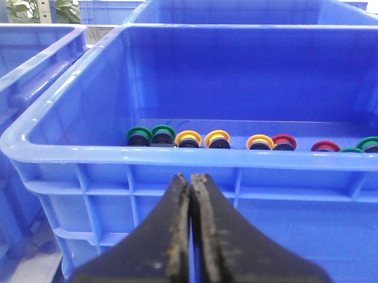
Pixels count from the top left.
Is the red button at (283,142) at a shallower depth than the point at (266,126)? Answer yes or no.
Yes
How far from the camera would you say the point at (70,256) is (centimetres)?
Estimated at 23.4 centimetres.
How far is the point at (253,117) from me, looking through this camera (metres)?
0.505 metres, roughly.
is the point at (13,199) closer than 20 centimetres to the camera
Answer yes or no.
No
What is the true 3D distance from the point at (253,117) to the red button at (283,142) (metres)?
Just about 0.108 metres.
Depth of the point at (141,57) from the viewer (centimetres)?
It's about 45.0 centimetres away.
